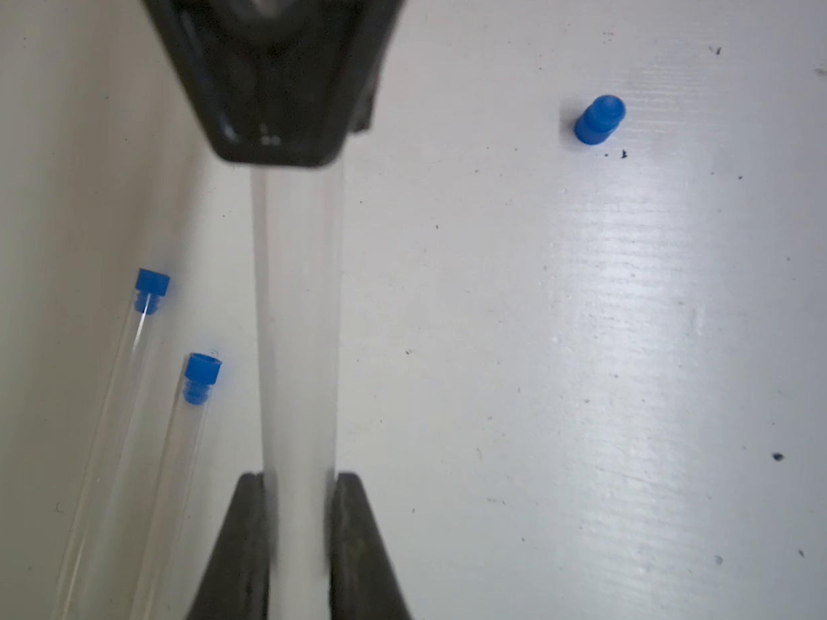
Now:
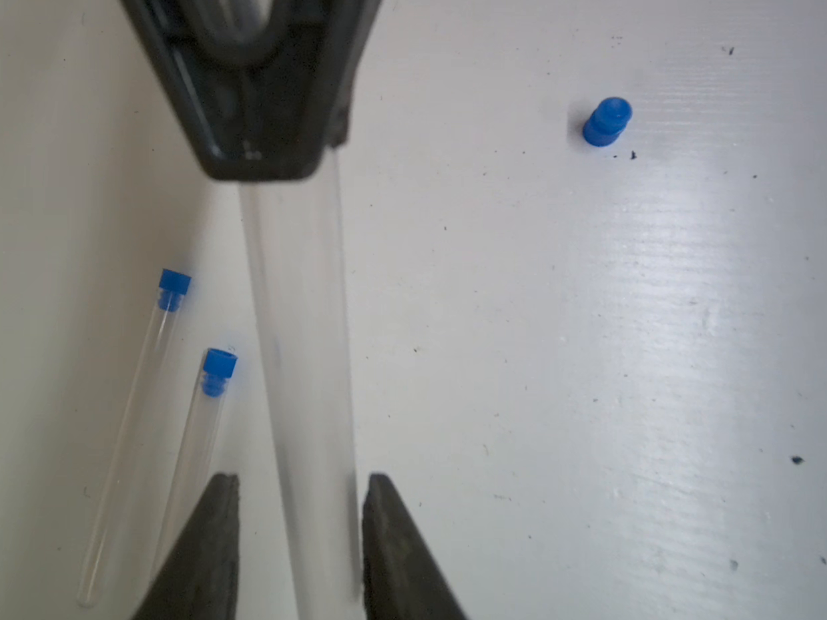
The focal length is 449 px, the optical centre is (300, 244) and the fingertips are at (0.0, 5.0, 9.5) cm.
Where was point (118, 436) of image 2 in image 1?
[92, 447]
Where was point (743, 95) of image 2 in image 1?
[730, 96]
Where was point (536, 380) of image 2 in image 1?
[529, 381]
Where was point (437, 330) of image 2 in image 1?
[430, 332]
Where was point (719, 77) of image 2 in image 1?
[706, 77]
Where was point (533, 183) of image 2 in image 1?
[526, 181]
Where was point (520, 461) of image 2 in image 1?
[513, 464]
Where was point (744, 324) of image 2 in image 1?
[729, 324]
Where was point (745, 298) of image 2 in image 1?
[730, 298]
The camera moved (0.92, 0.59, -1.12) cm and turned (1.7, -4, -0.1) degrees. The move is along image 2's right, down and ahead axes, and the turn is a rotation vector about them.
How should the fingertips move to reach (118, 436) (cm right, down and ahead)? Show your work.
In image 1: (92, 447)
Lens distortion: small
Without the rotation = (92, 447) rotated by (-1.7, 4, 0.1) degrees = (126, 457)
Parallax in y = 457 - 436 = 21 px
Pixels from centre = 457 - 244 = 213 px
Depth = (focal length · move down - pixels from centre · move ahead) / parallax = (449 · 0.59 - 213 · (-1.12)) / 21 = (264.91 - (-238.56)) / 21 = 503.47 / 21 = 24.0 cm
Right of the camera ≈ -9.8 cm
Down from the camera ≈ 9.6 cm
From the fingertips = (right, down, depth) - fingertips = (-9.8, 9.6, 24.0) - (0.0, 5.0, 9.5) = (-9.8, 4.6, 14.5) cm
Would the fingertips close on that exact spot? no
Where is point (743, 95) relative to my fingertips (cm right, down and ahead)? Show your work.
In image 1: (730, 96)
Lens distortion: small
Without the rotation = (730, 96) rotated by (-1.7, 4, 0.1) degrees = (790, 101)
Parallax in x = 790 - 743 = 47 px
Pixels from centre = 790 - 300 = 490 px
Depth = (focal length · move right - pixels from centre · move ahead) / parallax = (449 · 0.92 - 490 · (-1.12)) / 47 = (413.08 - (-548.8)) / 47 = 961.88 / 47 = 20.5 cm
Right of the camera ≈ 20.4 cm
Down from the camera ≈ -6.4 cm
From the fingertips = (right, down, depth) - fingertips = (20.4, -6.4, 20.5) - (0.0, 5.0, 9.5) = (20.4, -11.4, 11.0) cm
Would the fingertips close on that exact spot? no
